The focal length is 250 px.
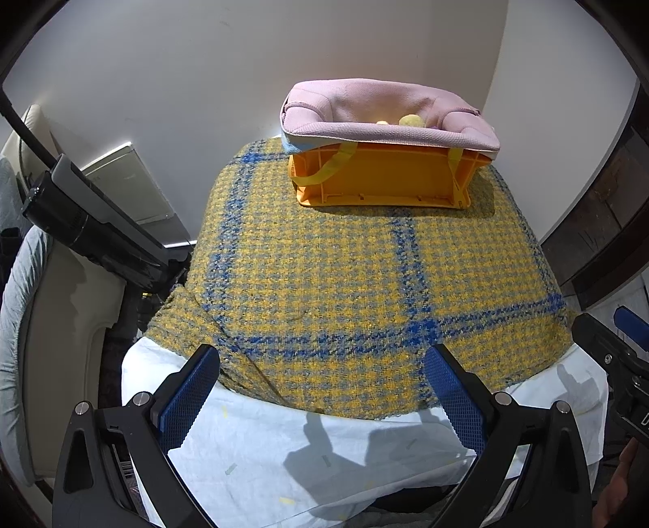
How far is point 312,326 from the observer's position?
0.950 feet

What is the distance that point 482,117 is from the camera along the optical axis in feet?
1.43

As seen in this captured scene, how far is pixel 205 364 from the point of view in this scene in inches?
3.63

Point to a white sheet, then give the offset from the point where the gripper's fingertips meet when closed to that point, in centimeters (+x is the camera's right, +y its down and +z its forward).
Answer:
(283,446), offset (-3.6, 13.1, 6.7)

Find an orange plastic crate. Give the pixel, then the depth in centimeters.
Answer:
(385, 179), 33.8 centimeters

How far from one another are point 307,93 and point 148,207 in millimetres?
681

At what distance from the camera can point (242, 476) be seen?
171 mm

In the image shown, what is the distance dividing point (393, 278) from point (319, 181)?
0.16 meters

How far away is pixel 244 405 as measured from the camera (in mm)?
212

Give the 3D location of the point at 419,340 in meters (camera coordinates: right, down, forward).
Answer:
(0.117, 0.077, 0.272)

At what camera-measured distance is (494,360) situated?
24.8 cm

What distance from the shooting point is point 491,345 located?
0.846 ft

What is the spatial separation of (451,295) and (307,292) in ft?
0.62

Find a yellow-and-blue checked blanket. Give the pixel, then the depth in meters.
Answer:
[345,284], 0.315 meters

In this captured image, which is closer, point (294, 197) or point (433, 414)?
point (433, 414)

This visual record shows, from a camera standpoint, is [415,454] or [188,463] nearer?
[188,463]

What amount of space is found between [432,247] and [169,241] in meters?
0.94

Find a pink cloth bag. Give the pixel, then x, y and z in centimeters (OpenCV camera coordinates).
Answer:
[385, 110], at (11.6, -29.4, 36.5)

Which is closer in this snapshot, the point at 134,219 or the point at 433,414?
the point at 433,414

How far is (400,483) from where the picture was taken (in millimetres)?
189

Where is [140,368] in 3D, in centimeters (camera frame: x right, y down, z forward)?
(-21.2, 11.0, 22.2)

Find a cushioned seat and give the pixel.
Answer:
(61, 324)
